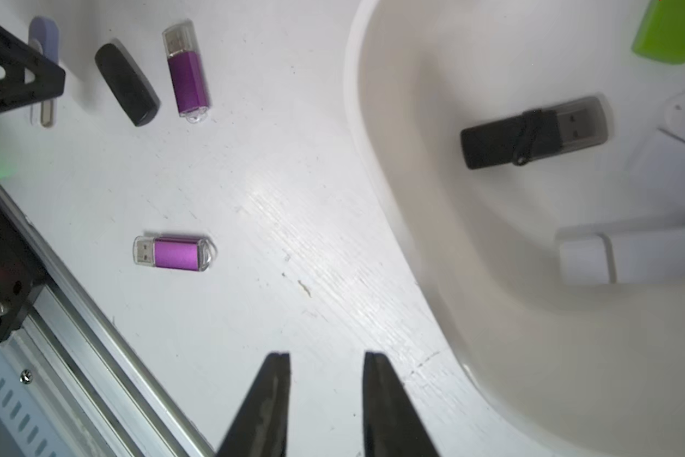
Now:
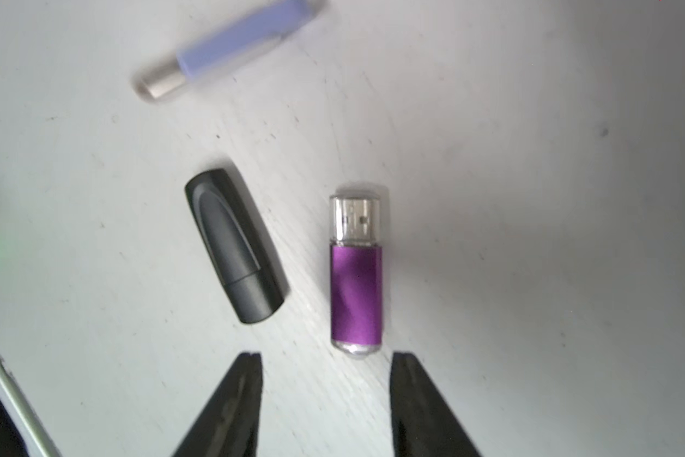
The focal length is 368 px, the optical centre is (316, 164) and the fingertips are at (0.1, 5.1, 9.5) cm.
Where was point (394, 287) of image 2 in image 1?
[205, 74]
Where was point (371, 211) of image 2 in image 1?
[182, 33]
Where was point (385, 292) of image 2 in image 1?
[201, 79]
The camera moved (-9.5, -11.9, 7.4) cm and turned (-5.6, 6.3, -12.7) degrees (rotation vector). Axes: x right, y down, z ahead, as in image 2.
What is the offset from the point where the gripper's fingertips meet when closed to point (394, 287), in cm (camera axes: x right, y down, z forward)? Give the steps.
Same point in image 1: (205, 74)
Lens distortion: small
Corrected for the turn = (205, 74) rotated by (5.6, -6.3, 12.7) degrees = (184, 2)
Disparity in y = 2 - 287 = -285 px
Pixels from centre = 2 - 164 = -162 px
Depth = (focal length * move down - pixels from centre * move ahead) / disparity = (368 * (-11.9) - (-162) * 7.4) / (-285) = (-4379.2 - (-1198.8)) / (-285) = -3180.4 / (-285) = 11.2 cm
Right of the camera: about 2.4 cm
Down from the camera: about 3.5 cm
Offset = (right, down, depth) - fingertips = (2.4, 3.5, 11.2) - (0.1, 5.1, 9.5) = (2.3, -1.6, 1.7) cm
Between the fingers? no
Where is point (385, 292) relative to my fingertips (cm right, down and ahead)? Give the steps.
Same point in image 1: (201, 79)
Lens distortion: small
Corrected for the turn = (201, 79) rotated by (5.6, -6.3, 12.7) degrees = (178, 6)
Disparity in y = 6 - 292 = -286 px
Pixels from centre = 6 - 164 = -158 px
Depth = (focal length * move down - pixels from centre * move ahead) / disparity = (368 * (-11.9) - (-158) * 7.4) / (-286) = (-4379.2 - (-1169.2)) / (-286) = -3210 / (-286) = 11.2 cm
Right of the camera: about 2.1 cm
Down from the camera: about 3.6 cm
Offset = (right, down, depth) - fingertips = (2.1, 3.6, 11.2) - (0.1, 5.1, 9.5) = (2.0, -1.5, 1.7) cm
Between the fingers? no
